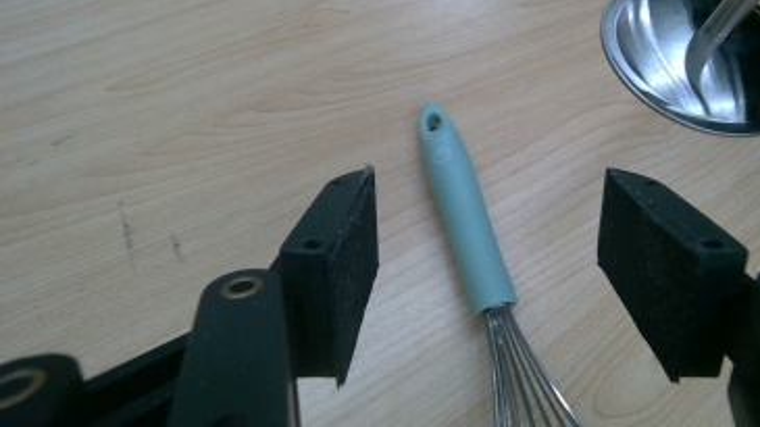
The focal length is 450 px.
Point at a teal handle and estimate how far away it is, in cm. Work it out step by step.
Pixel: (446, 161)
Opposite edges: (439, 214), (481, 200)
Size in the image = √((481 − 439)² + (214 − 200)²) = 44 px
Actual size ≈ 2.2 cm
Distance = focal length × actual size ÷ size in the image = 450 × 2.2 ÷ 44 = 22.5 cm
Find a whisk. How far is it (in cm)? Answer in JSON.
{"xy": [527, 400], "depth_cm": 20.3}
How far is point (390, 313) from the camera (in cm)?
22.1
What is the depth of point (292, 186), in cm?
24.9
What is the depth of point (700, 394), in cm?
21.2
